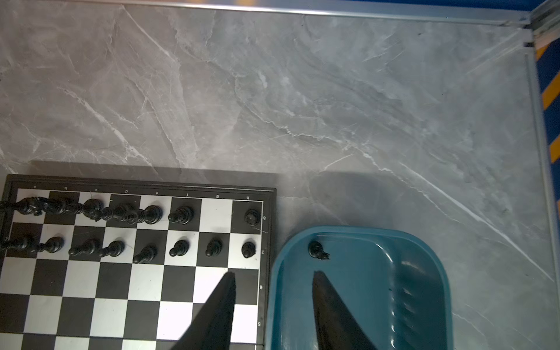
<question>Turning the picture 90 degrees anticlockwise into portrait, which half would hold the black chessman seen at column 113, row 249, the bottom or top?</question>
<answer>bottom</answer>
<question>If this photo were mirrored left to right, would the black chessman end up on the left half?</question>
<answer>no</answer>
